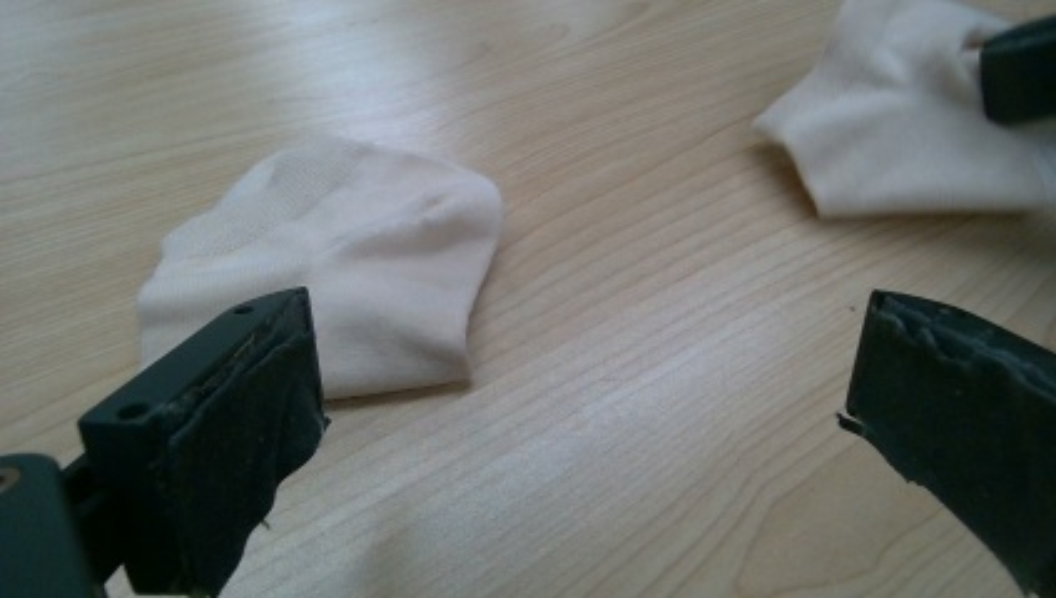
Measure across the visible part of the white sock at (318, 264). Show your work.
Actual span ≈ 8.9 cm
Edges: (168, 238), (476, 293)
Span in pixels = √((476 - 168)² + (293 - 238)²) = 313 px
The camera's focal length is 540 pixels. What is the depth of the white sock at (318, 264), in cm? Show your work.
Depth = focal length × actual span / span in pixels = 540 × 8.9 / 313 = 15.4 cm
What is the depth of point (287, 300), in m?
0.08
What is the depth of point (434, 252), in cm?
15.8
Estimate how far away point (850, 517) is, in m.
0.13
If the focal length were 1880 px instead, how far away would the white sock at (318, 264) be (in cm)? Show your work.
Depth = focal length × actual span / span in pixels = 1880 × 8.9 / 313 = 53.5 cm
